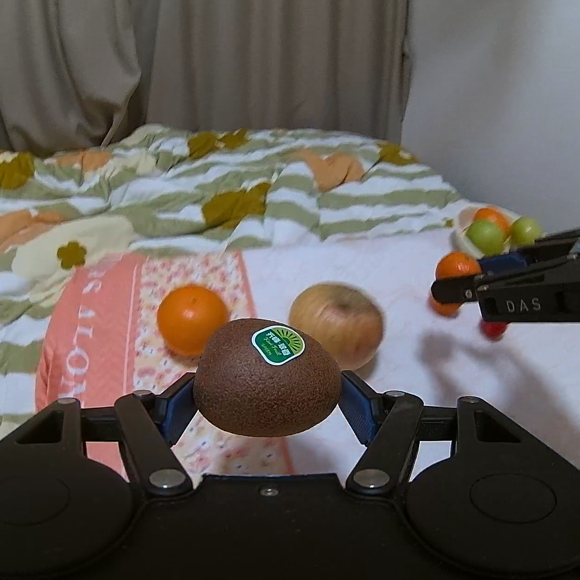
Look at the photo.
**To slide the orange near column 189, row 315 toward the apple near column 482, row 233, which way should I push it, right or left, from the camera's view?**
Right.

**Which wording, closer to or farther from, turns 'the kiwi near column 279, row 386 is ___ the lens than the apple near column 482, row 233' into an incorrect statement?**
Farther from.

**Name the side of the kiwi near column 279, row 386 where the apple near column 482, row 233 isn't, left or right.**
Left.

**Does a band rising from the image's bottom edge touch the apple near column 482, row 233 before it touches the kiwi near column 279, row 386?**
No.

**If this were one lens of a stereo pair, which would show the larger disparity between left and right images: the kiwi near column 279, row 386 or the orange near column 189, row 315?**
The kiwi.

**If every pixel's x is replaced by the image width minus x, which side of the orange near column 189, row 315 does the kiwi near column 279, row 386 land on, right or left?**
Left.

